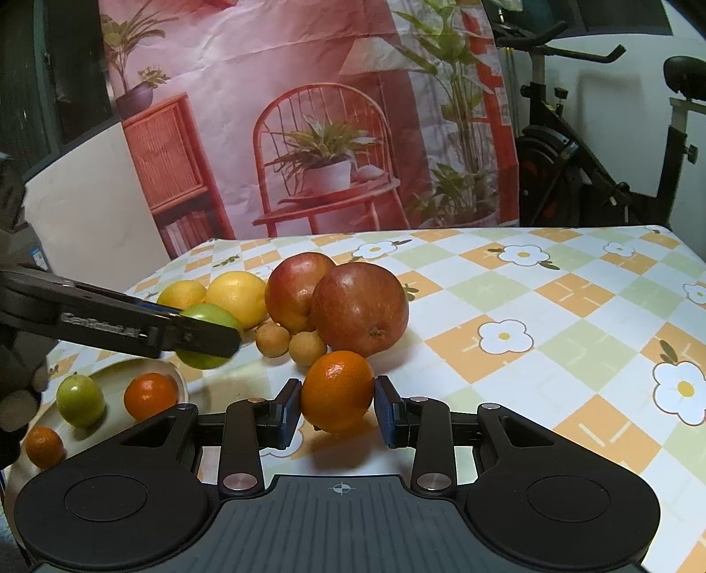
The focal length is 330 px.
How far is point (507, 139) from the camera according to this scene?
0.958 metres

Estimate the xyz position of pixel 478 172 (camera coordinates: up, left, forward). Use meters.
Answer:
(0.470, -0.486, 0.999)

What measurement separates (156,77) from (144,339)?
910 millimetres

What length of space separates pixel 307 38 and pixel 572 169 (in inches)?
37.32

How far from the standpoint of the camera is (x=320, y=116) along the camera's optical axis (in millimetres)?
813

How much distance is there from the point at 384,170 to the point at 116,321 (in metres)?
0.947

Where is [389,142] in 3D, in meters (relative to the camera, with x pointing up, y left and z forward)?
(0.499, -0.154, 0.895)

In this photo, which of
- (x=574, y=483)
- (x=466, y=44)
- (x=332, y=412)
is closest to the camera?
(x=574, y=483)

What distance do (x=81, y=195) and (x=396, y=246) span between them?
1.247 m

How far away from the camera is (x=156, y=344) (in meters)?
0.137

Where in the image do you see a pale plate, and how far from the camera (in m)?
(133, 364), 0.246 m

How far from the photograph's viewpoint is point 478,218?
1.077 metres

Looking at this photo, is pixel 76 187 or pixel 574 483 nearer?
pixel 574 483

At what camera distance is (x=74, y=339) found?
4.05 inches

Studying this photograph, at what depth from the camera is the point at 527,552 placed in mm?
34

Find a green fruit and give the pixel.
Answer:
[208,315]

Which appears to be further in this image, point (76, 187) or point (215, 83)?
point (76, 187)

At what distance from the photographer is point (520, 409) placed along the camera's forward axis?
0.496 feet

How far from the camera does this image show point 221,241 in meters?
0.665
